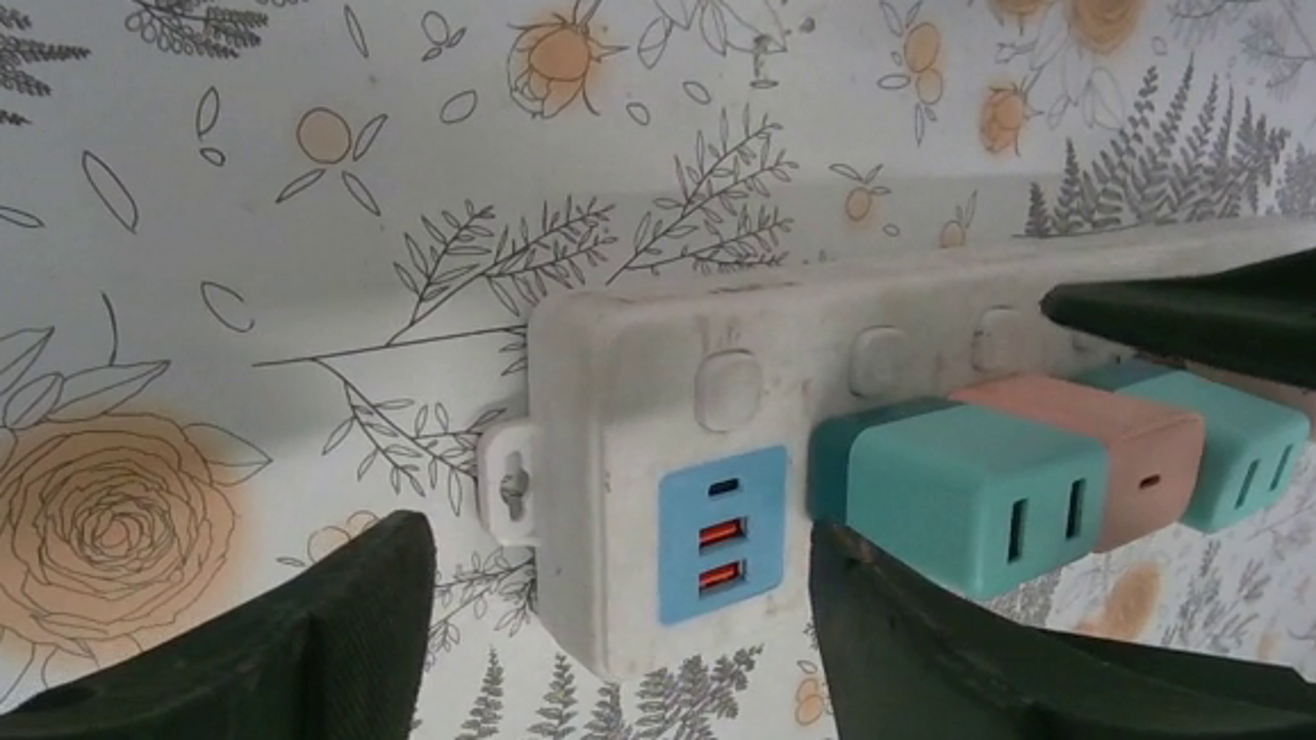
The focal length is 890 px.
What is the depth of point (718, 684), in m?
0.24
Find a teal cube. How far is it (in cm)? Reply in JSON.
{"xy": [1253, 436], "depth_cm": 20.1}
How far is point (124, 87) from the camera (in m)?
0.14
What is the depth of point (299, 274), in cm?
15.8
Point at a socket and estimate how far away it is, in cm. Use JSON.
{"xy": [661, 379], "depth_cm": 16.8}
